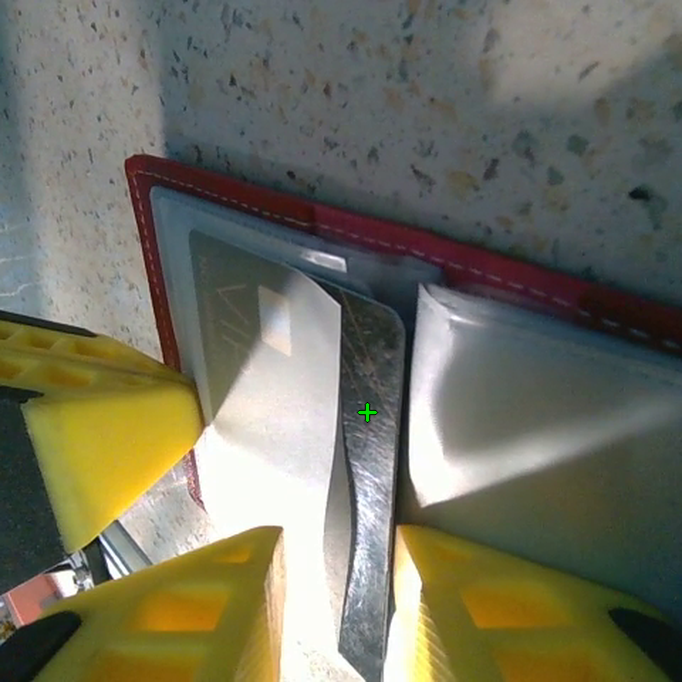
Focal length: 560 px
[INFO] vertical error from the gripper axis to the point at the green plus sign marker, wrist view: Up 2.4 cm.
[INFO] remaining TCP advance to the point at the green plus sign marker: 0.6 cm.
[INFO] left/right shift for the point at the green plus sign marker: Right 0.4 cm.
